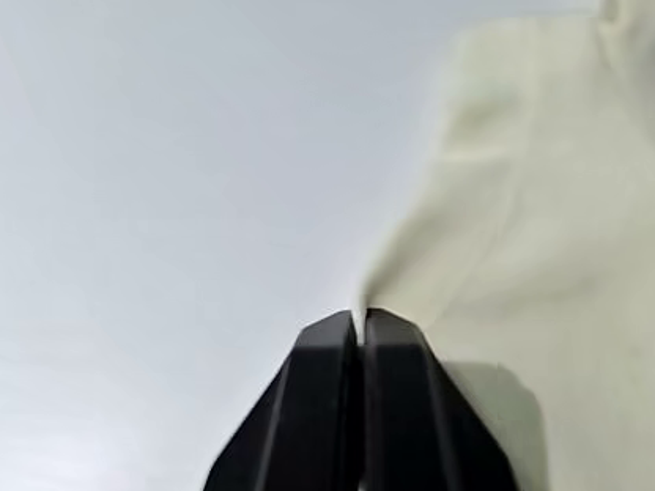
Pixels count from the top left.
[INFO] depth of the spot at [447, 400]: 62 millimetres.
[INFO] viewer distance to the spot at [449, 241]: 109 millimetres.
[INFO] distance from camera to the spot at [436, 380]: 66 millimetres.
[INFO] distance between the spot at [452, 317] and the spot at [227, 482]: 61 millimetres.
